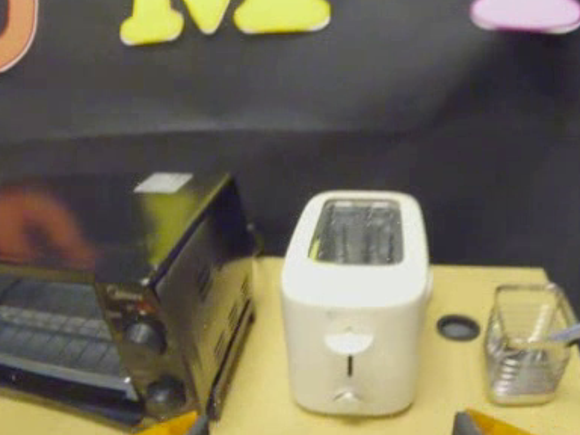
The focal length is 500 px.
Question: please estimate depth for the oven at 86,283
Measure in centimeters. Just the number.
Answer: 34.3

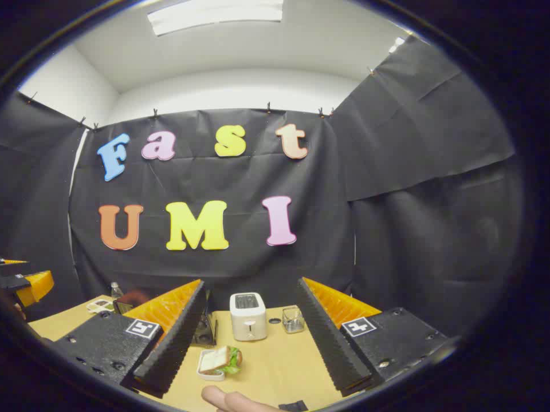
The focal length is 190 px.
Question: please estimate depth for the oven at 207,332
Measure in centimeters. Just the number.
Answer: 42.3

